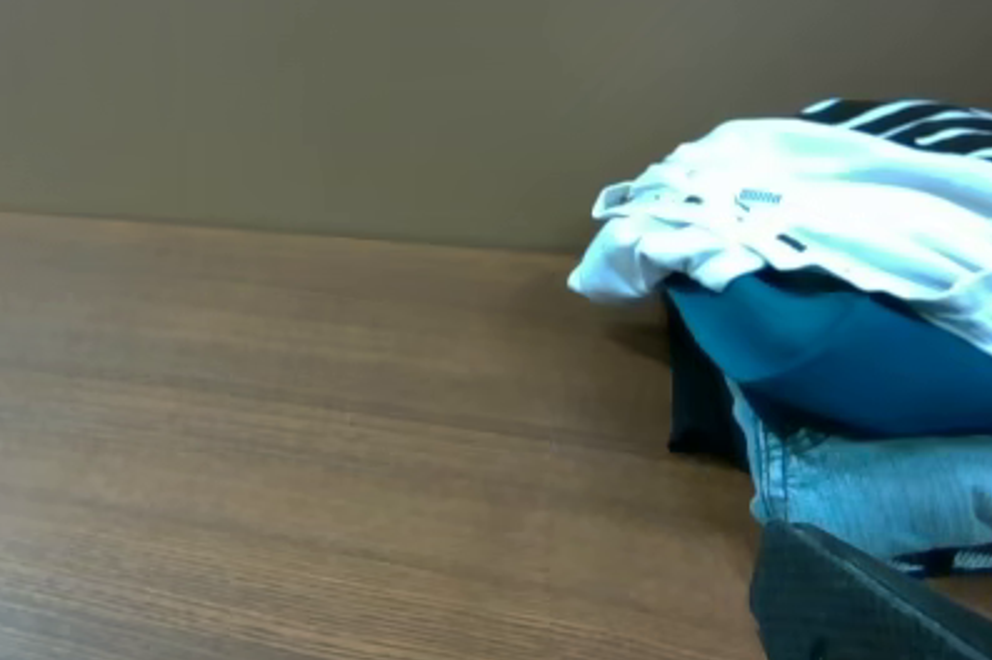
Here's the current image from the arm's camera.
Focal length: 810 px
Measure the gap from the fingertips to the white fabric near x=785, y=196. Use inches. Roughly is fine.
14 in
